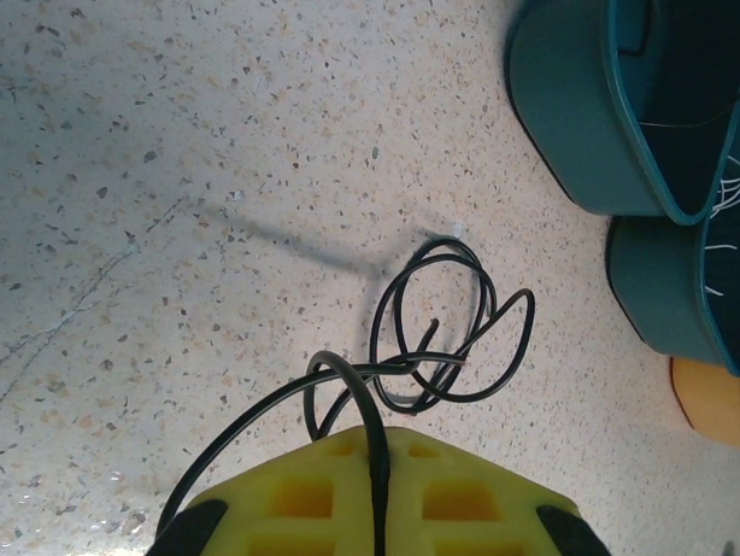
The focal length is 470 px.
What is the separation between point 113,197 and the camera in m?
0.146

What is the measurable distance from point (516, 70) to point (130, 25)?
19.1 centimetres

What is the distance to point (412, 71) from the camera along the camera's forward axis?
222mm

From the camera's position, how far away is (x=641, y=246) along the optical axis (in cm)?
32.0

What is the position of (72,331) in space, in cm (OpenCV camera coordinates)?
(-8.9, 1.6, 14.0)

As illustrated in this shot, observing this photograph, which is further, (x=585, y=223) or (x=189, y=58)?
(x=585, y=223)

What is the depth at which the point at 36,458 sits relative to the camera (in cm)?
13.5

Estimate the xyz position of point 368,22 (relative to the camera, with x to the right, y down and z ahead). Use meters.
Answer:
(-0.001, -0.112, 0.205)

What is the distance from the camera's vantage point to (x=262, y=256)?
0.178 metres

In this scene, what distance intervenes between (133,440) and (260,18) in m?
0.155

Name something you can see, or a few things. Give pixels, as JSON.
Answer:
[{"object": "cable", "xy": [436, 341]}]

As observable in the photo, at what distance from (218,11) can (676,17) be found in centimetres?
38.6

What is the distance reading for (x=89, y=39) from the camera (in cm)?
14.1

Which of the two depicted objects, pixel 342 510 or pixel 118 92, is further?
pixel 118 92

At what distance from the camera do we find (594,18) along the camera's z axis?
0.211m

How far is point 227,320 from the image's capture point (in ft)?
0.556

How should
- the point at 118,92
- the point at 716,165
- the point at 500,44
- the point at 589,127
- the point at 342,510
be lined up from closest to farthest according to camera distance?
the point at 342,510
the point at 118,92
the point at 589,127
the point at 500,44
the point at 716,165

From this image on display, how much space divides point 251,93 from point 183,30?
29 mm
